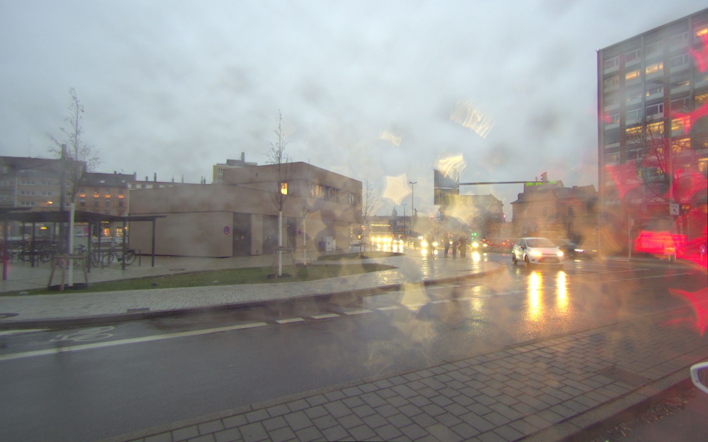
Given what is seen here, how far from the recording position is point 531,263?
1803cm

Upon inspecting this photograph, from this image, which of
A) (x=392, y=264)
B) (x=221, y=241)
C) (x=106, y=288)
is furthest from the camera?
(x=221, y=241)

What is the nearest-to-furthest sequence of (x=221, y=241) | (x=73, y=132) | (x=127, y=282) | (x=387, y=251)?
(x=73, y=132) → (x=127, y=282) → (x=221, y=241) → (x=387, y=251)

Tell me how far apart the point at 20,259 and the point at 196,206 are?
9.11 m

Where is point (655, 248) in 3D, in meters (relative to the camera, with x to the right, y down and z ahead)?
(20.13, 1.62, 24.51)

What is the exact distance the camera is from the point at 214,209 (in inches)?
910

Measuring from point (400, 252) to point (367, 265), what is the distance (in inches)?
453

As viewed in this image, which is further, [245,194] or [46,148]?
[245,194]

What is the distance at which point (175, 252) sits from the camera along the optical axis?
24.7m

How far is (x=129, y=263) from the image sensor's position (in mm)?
18589

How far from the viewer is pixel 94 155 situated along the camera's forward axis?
440 inches

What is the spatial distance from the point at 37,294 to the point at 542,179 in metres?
30.0

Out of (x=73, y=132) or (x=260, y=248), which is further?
(x=260, y=248)

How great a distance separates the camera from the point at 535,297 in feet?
58.2

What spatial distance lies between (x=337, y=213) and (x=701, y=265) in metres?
28.2

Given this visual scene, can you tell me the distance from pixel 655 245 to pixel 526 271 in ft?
43.8

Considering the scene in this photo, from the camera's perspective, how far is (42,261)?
1860 centimetres

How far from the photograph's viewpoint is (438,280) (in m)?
11.5

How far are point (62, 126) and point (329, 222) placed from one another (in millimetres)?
25733

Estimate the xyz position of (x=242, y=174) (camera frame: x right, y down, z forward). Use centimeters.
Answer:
(-1074, -441, 3397)

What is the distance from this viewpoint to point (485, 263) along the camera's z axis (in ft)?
55.5

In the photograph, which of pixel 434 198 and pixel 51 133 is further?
pixel 434 198

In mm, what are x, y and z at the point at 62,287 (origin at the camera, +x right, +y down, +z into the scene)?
(-8476, 1763, 10474)
